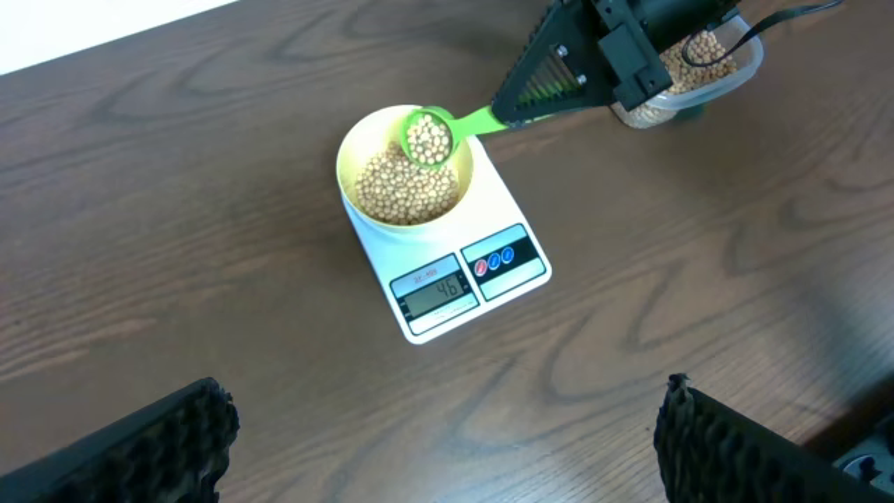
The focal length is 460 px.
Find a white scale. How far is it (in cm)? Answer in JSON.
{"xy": [454, 271], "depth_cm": 42.1}
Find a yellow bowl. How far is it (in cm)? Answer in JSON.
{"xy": [373, 133], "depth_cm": 41.2}
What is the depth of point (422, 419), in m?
0.39
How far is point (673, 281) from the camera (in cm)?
44.9
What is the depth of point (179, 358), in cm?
40.0
